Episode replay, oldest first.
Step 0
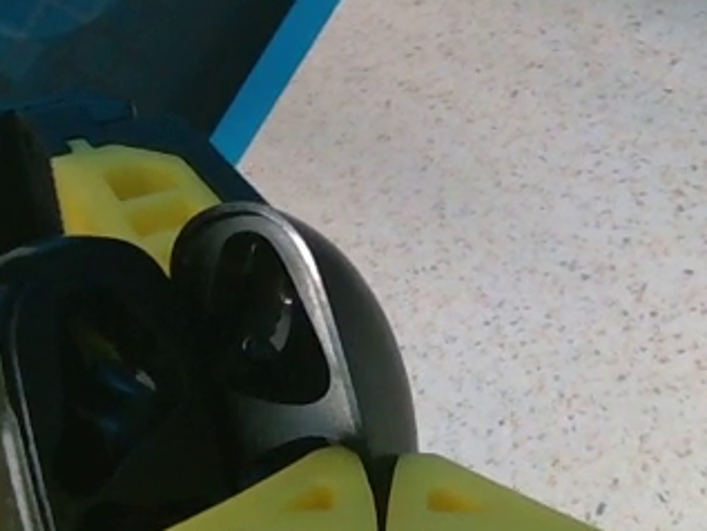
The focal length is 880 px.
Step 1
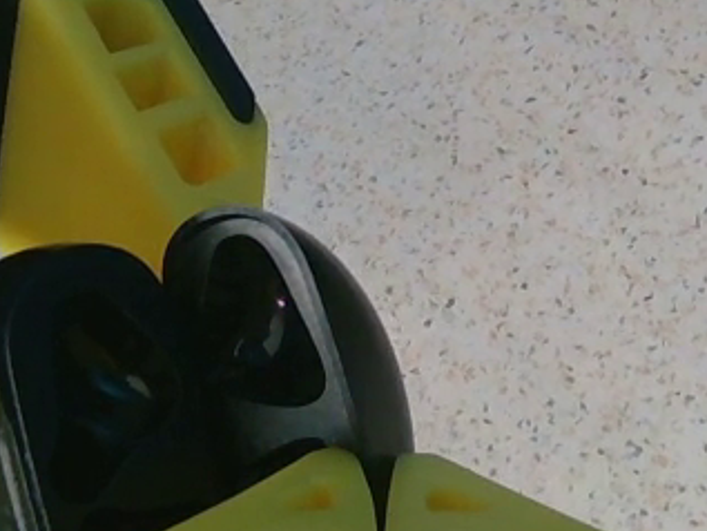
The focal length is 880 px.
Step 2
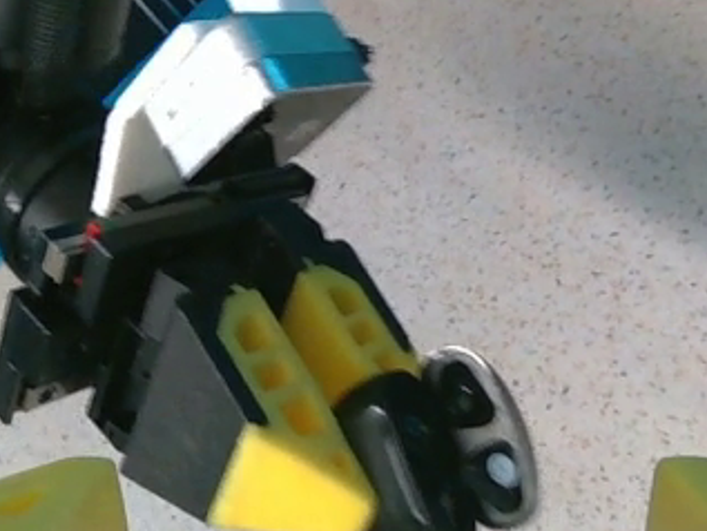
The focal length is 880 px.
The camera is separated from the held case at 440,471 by 21.6 cm.
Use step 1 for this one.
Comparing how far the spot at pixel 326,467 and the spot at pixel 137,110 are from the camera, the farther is the spot at pixel 137,110.
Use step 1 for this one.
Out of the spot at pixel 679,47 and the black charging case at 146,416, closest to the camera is the black charging case at 146,416.
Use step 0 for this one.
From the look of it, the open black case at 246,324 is 9.1 cm from the camera.
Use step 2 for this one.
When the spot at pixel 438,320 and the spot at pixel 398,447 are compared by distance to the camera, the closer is the spot at pixel 398,447.
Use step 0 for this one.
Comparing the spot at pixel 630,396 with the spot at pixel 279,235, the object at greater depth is the spot at pixel 630,396.
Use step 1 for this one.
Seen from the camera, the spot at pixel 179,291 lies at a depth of 9.8 cm.
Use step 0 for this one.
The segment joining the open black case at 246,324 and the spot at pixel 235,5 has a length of 65.3 cm.
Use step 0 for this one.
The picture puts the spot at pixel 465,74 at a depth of 52.8 cm.
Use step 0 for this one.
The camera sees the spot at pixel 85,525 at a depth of 8.3 cm.
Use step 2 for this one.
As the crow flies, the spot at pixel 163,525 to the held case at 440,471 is 34.2 cm.
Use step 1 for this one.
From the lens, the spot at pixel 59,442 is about 8.7 cm away.
